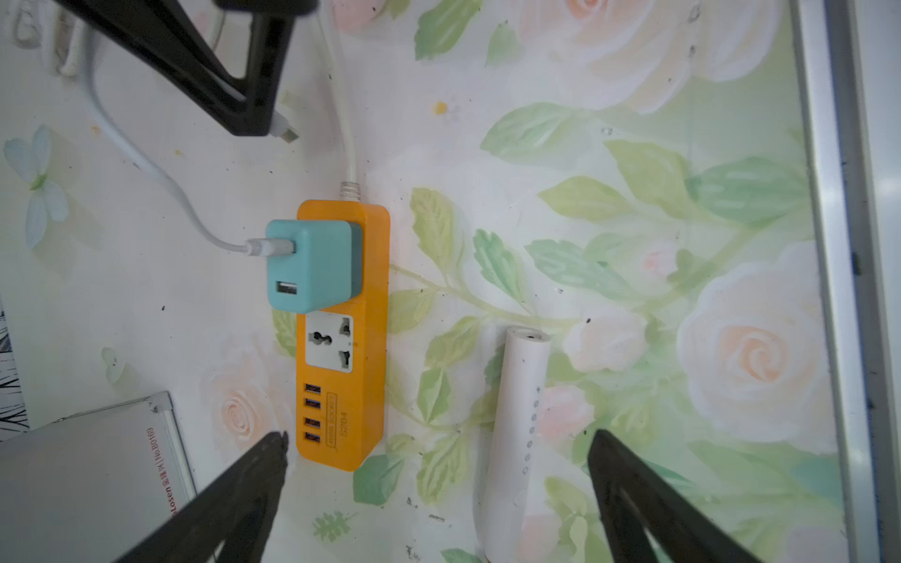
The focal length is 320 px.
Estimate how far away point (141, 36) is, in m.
0.09
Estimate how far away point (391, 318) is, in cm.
21.9
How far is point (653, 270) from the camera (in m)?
0.17
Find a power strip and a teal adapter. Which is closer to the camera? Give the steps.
Power strip: pixel (342, 333), depth ≈ 19.7 cm
Teal adapter: pixel (314, 278), depth ≈ 14.8 cm
Compare the depths: 14.8 < 19.7
Closer to the camera: teal adapter
